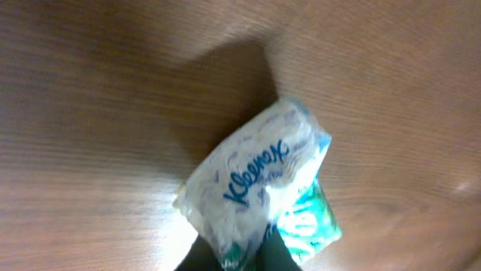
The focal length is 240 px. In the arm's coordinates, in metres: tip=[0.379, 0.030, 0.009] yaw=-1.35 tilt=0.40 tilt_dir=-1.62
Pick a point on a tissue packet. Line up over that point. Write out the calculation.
Tissue packet: at (251, 193)
Where the gripper would land: (222, 192)
Error right in the image ≈ 0.001 m
Error up in the image ≈ 0.025 m
Image right, in the arm's axes = (cos(yaw), sin(yaw)) = (cos(-1.35), sin(-1.35)) = (0.219, -0.976)
Image up, in the arm's axes = (-sin(yaw), cos(yaw)) = (0.976, 0.219)
Move = error right · image right + error up · image up = 0.001 · (0.219, -0.976) + 0.025 · (0.976, 0.219) = (0.025, 0.004) m
Target = tip + move = (0.379, 0.030) + (0.025, 0.004) = (0.404, 0.034) m
Length of the move = √(0.025² + 0.004²) = 0.025 m
Lined up to begin with (within 0.02 m)? 0.025 ≥ 0.02, so no
